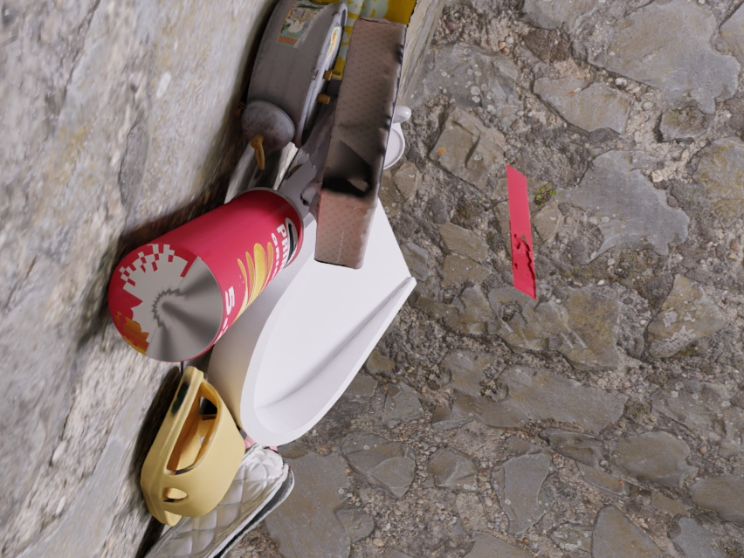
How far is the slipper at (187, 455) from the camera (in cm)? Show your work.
Opposite edges: (218, 392), (160, 523)
True size across the view ≈ 13.7 cm
Size in the image = √((218 − 160)² + (523 − 392)²) = 143 px
Focal length ≈ 800 px
Distance = focal length × true size ÷ size in the image = 800 × 13.7 ÷ 143 = 76.6 cm
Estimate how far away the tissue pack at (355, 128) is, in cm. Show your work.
Opposite edges: (379, 19), (331, 264)
True size across the view ≈ 19.3 cm
Size in the image = √((379 − 331)² + (264 − 19)²) = 250 px
Distance = focal length × true size ÷ size in the image = 800 × 19.3 ÷ 250 = 61.8 cm
